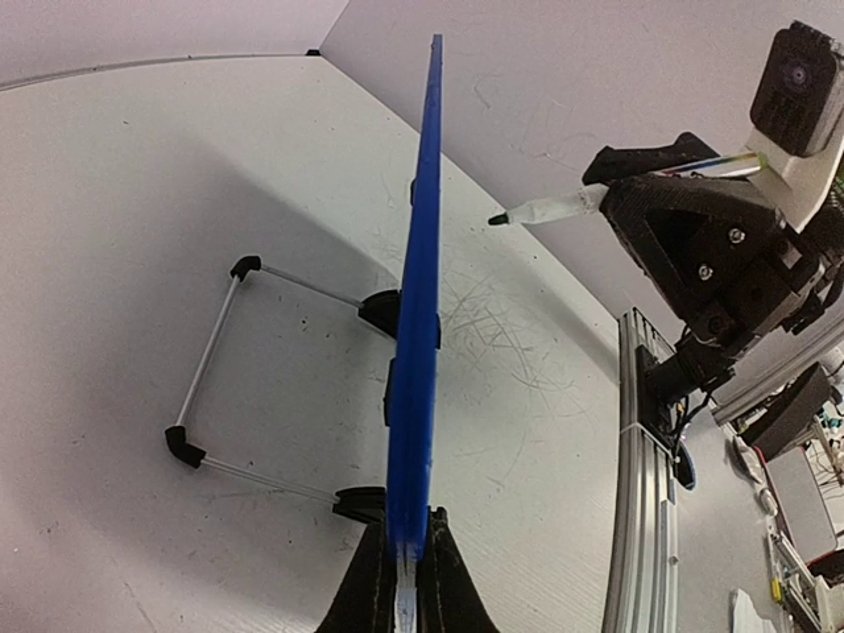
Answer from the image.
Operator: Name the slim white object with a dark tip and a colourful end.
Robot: It is a marker pen.
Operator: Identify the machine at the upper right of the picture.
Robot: It is a robot arm with a black gripper.
Operator: Tell me the distance from the camera to the marker near (x=554, y=207).
Robot: approximately 14.7 cm
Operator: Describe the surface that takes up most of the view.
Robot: It is a plain, pale tabletop with scratches and scuff marks on it.
